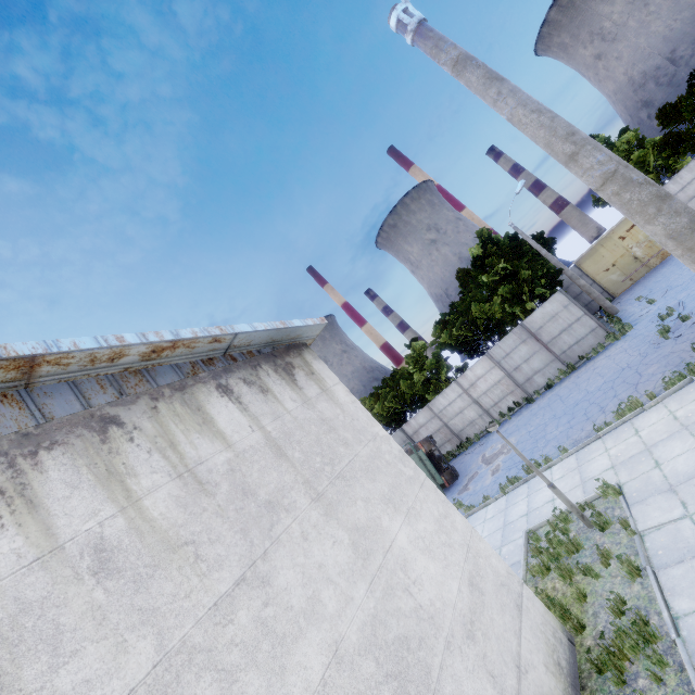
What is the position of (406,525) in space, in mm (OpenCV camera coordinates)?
(1036, 3108, 6082)

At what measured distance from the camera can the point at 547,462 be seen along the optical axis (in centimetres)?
1272

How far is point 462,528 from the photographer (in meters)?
6.93

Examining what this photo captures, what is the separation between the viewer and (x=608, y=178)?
11.7 feet

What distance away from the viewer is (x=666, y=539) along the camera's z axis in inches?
271

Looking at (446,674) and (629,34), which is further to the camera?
(629,34)

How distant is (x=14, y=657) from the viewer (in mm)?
2664

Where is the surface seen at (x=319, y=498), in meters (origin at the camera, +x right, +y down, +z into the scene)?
(-0.43, 2.34, 5.37)

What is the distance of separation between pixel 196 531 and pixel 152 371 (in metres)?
2.39

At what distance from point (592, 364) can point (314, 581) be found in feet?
62.4

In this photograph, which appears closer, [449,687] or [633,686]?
[449,687]

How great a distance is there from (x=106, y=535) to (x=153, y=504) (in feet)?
1.68

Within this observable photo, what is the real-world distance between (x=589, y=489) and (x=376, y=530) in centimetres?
789

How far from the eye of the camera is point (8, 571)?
2.95 meters

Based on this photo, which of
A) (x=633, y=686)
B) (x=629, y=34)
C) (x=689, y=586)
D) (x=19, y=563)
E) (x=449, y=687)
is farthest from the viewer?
(x=629, y=34)

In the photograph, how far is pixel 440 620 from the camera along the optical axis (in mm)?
5148

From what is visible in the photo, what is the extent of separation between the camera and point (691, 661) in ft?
16.3

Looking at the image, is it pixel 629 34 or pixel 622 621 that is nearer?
pixel 622 621

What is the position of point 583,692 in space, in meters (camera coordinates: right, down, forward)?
(3.92, 5.72, 5.77)

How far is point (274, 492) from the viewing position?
4.97 meters

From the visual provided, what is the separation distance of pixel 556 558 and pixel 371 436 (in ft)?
17.2

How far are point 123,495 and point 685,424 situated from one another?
493 inches

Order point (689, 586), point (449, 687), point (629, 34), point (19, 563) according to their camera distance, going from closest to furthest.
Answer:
point (19, 563) → point (449, 687) → point (689, 586) → point (629, 34)
